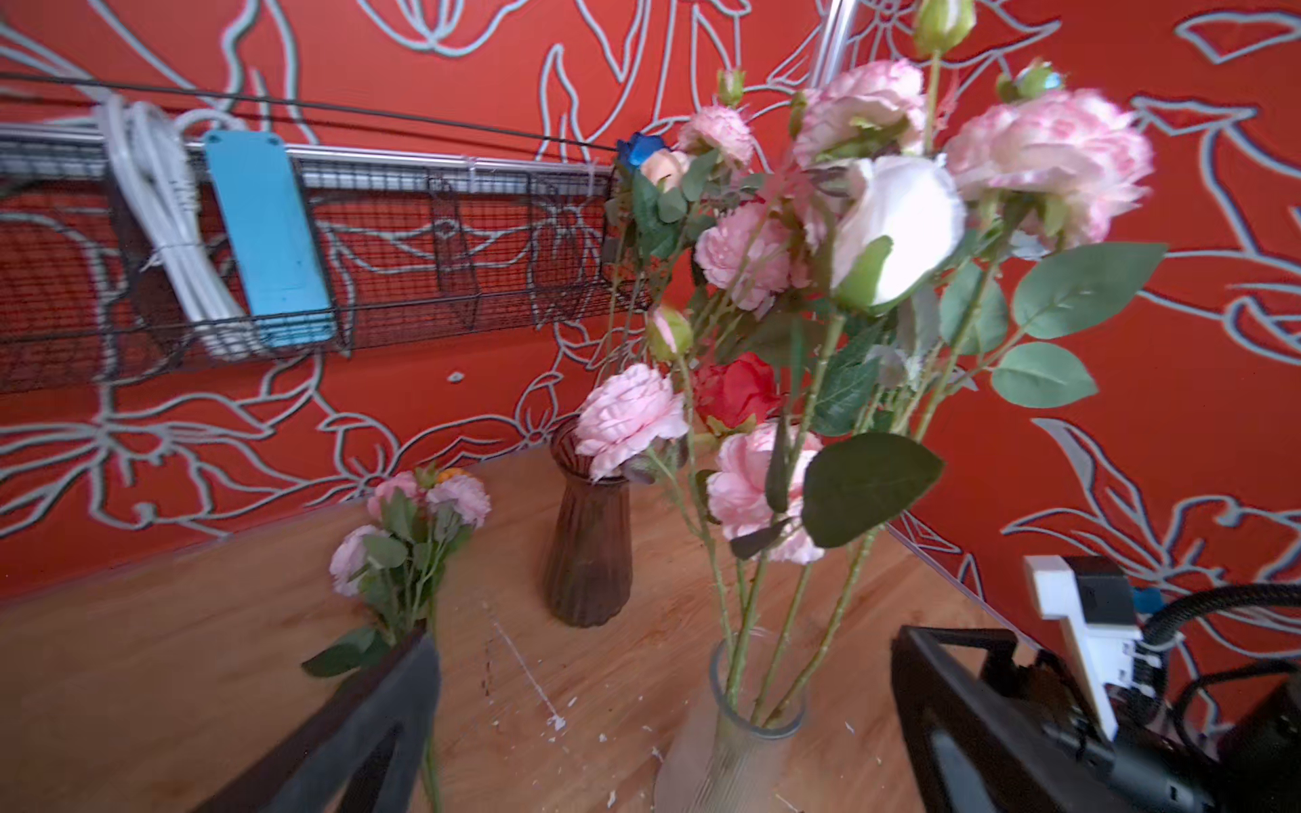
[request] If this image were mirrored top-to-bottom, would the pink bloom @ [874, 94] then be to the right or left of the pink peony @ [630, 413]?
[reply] Right
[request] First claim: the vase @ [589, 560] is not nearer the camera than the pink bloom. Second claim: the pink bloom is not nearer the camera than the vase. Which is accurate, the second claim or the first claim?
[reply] The first claim
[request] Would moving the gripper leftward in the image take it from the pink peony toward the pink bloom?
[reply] No
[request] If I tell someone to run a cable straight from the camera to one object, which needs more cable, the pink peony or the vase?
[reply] The vase
